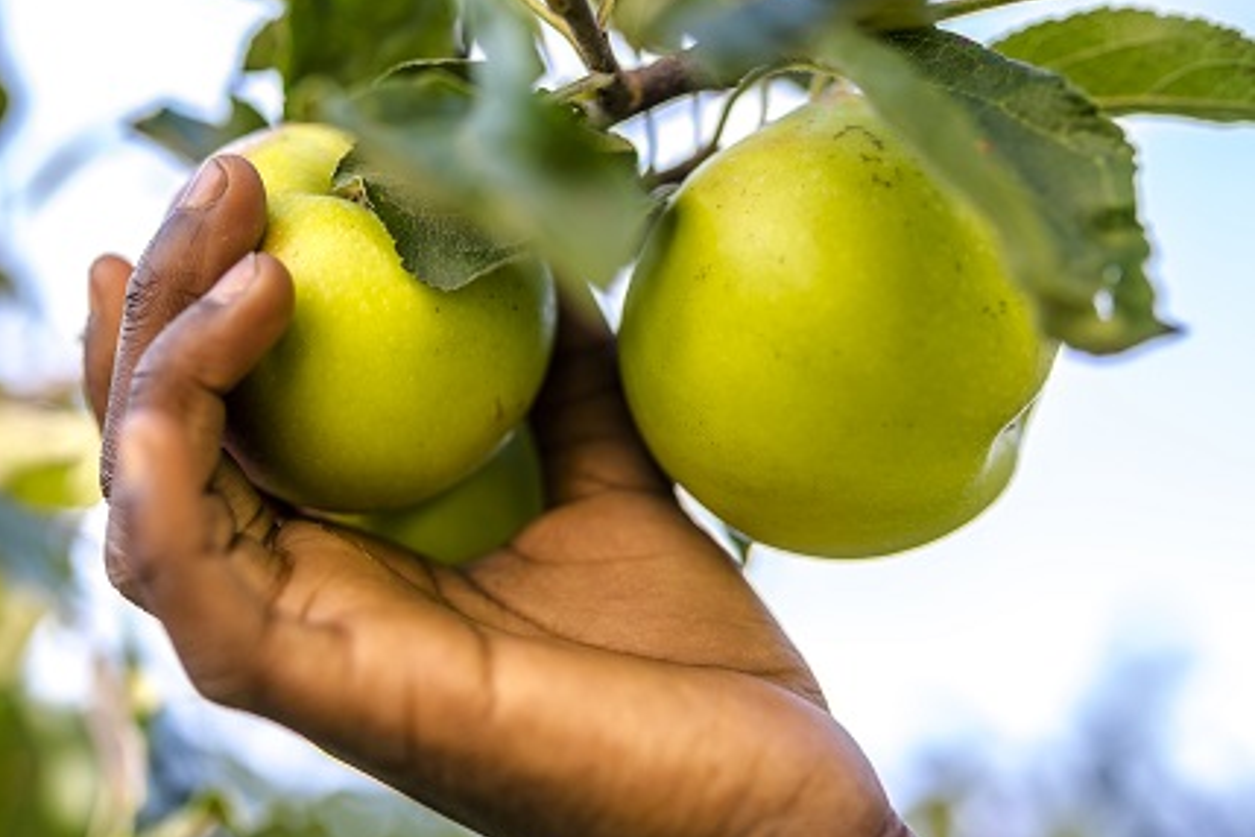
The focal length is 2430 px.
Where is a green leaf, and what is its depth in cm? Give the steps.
Location: (1022, 174)
Edges: (858, 33), (1165, 332)
Span in the image = sqrt((1165 - 858)**2 + (332 - 33)**2) = 429 px
True span ~ 6.8 cm
Distance = focal length * true span / span in the image = 2430 * 6.8 / 429 = 38.5 cm
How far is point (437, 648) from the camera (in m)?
0.458
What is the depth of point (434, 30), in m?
0.592
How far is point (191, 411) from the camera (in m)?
0.452
